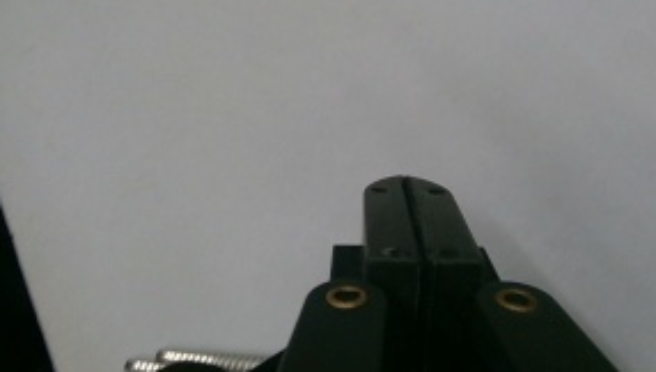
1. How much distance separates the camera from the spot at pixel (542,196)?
around 14.2 cm
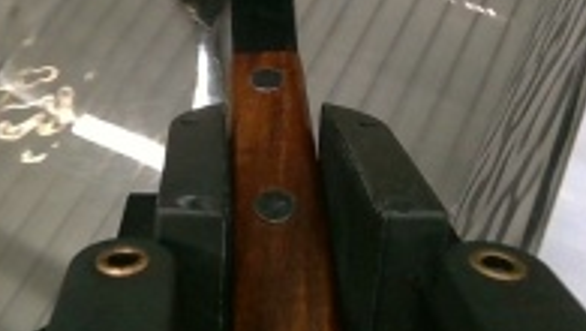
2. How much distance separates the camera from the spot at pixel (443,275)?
around 7.1 cm
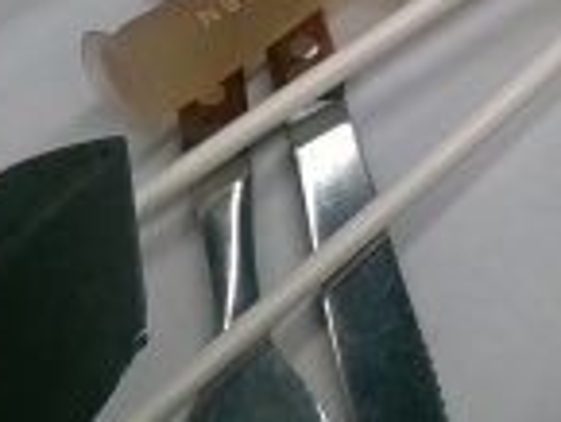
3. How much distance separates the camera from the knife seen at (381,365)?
around 14.4 cm
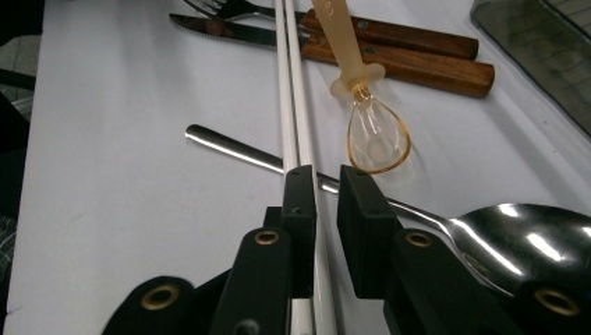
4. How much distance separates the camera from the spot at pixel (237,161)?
around 15.1 cm
